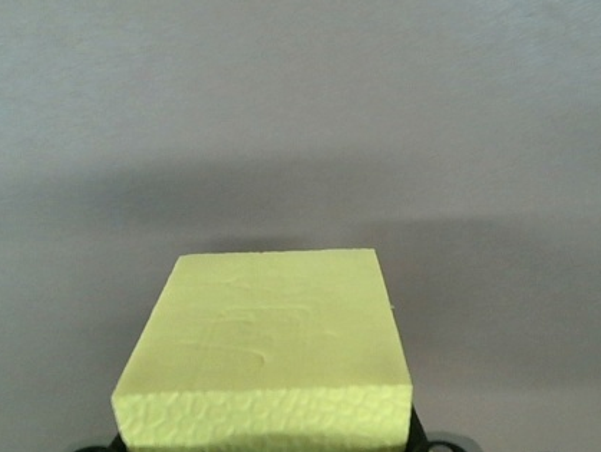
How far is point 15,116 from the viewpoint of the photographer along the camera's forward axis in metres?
0.256

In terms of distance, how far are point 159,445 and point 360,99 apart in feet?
0.521

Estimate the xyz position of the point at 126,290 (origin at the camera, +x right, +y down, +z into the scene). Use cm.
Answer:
(-8.3, 3.1, 26.8)

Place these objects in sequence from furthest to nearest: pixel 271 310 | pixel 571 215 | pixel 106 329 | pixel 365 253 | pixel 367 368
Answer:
pixel 106 329 → pixel 571 215 → pixel 365 253 → pixel 271 310 → pixel 367 368

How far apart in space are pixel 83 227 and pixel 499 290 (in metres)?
0.192

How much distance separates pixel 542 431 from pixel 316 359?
18.5 centimetres

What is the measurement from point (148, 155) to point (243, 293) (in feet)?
0.419

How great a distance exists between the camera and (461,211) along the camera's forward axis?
234 mm

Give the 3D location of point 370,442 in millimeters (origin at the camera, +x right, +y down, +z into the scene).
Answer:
(14, 44, 115)

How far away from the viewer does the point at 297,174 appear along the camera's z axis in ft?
0.792

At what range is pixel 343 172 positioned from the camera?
23.8cm

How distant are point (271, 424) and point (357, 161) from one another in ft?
0.471

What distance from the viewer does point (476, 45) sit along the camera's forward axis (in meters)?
0.217

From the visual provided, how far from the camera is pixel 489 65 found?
0.715 ft

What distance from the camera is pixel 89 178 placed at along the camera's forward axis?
257 millimetres

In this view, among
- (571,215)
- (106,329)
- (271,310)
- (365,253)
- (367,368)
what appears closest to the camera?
(367,368)

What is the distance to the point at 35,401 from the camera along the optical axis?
11.52 inches

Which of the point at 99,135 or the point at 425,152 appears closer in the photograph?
the point at 425,152

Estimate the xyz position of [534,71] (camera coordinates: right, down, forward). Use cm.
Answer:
(9.4, -6.2, 21.6)

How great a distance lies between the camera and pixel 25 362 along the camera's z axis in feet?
0.944

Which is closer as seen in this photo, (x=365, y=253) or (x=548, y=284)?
(x=365, y=253)

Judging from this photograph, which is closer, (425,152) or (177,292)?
(177,292)

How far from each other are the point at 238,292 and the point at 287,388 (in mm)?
41
